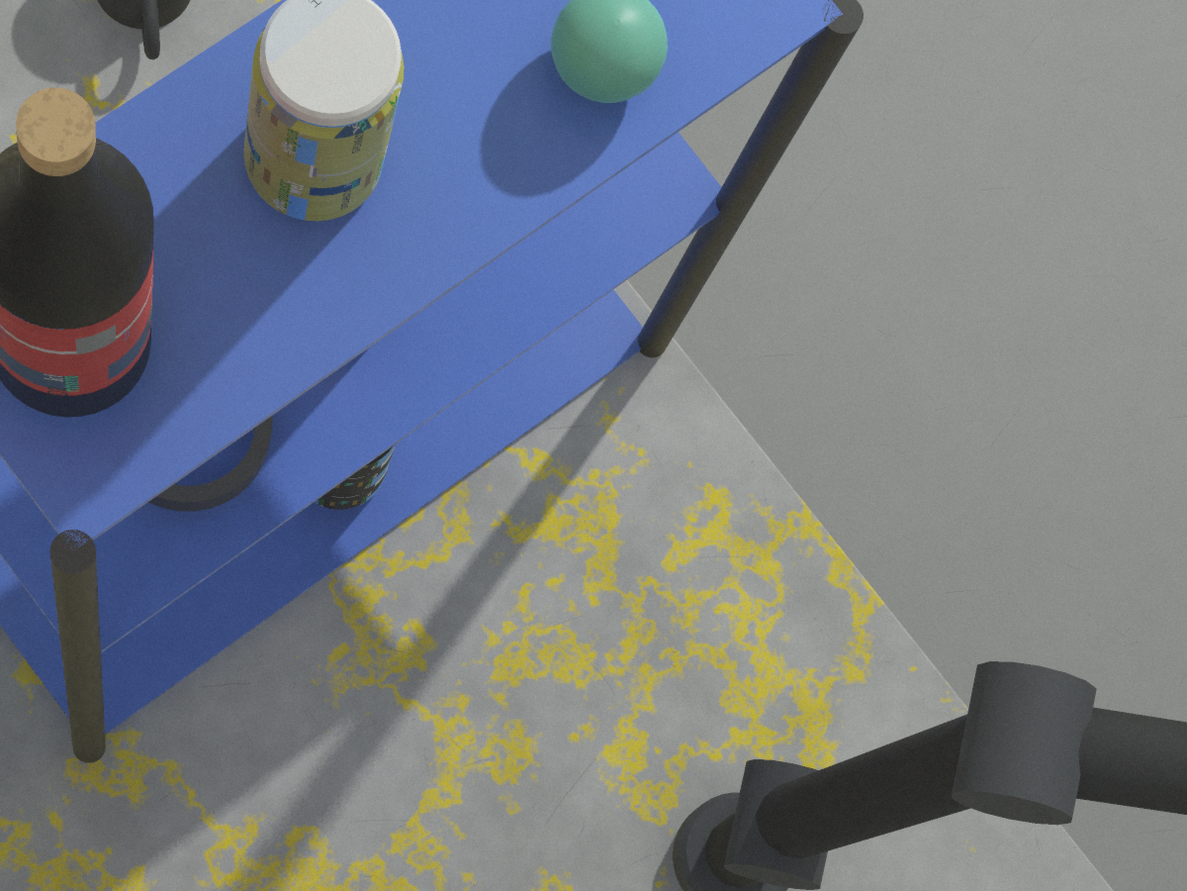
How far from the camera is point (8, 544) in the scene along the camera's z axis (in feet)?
5.82

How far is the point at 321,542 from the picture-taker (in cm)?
210.8

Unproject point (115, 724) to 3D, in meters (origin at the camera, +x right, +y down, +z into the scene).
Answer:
(-0.311, 0.181, 2.060)

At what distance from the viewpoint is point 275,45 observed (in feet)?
4.58

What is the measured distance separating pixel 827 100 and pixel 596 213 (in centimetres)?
107.2

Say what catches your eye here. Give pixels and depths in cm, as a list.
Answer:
- bottle (72, 261): 129.1 cm
- ball (608, 48): 151.5 cm

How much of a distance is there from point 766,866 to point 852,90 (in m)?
1.18

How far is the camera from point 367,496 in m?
2.10

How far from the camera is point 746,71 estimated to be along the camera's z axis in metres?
1.58

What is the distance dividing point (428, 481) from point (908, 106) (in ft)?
3.10

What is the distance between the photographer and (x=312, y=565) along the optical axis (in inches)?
82.82

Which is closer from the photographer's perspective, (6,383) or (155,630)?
(6,383)

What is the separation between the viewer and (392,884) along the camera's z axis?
2067mm

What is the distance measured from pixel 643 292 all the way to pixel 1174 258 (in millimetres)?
498

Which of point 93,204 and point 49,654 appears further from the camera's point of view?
point 49,654

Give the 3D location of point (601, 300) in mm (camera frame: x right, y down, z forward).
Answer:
(6, -100, 2177)

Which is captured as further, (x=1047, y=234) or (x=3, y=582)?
(x=1047, y=234)

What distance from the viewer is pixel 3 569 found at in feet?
6.80
